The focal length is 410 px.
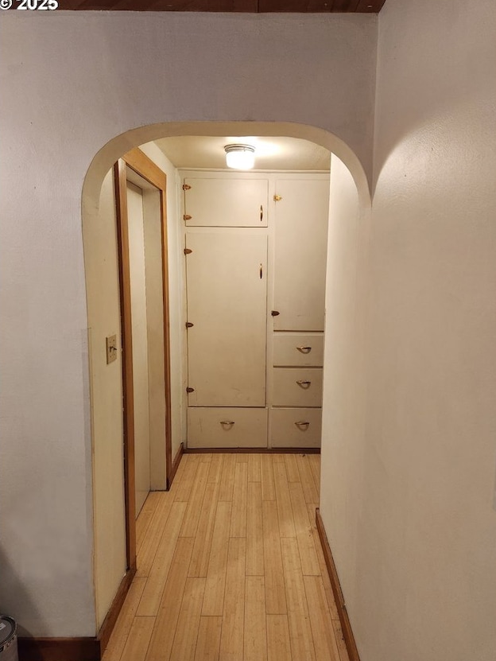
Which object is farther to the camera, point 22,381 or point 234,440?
point 234,440

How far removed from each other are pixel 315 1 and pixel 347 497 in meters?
1.73

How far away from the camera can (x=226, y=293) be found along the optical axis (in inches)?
126

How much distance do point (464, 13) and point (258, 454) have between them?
3.10m

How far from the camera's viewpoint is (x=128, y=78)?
52.6 inches

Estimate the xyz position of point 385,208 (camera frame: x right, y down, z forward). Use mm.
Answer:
(407, -361, 1222)

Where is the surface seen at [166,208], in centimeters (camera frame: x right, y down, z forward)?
(-53, -80, 267)

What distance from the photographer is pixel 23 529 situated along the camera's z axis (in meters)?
1.52

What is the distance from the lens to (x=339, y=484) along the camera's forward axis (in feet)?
6.04

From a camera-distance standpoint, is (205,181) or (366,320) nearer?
(366,320)

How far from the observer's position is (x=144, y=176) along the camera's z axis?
2176 mm

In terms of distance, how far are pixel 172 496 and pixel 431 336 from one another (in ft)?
7.68

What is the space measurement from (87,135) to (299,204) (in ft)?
6.54

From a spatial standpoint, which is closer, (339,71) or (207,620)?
(339,71)

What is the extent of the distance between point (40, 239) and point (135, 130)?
0.49 meters

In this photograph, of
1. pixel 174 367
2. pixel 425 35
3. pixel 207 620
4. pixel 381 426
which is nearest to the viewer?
pixel 425 35

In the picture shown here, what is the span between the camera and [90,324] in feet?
4.81

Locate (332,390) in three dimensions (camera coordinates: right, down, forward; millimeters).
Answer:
(421, 296, 2047)

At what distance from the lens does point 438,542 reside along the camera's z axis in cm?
83

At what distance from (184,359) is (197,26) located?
7.67 ft

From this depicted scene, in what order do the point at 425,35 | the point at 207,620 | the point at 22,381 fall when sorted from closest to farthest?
the point at 425,35
the point at 22,381
the point at 207,620

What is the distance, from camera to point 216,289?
3209 millimetres

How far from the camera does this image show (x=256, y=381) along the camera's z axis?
10.9 feet
